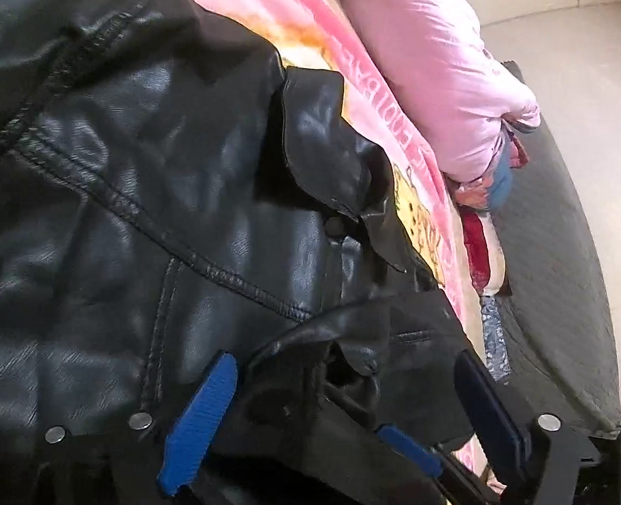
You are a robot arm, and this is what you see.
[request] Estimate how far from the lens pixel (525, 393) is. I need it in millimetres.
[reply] approximately 1034 millimeters
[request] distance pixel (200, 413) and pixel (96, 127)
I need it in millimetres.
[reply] approximately 115 millimeters
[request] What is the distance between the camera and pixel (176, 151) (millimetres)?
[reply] approximately 148 millimeters
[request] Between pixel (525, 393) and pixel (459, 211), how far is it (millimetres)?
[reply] approximately 801 millimeters
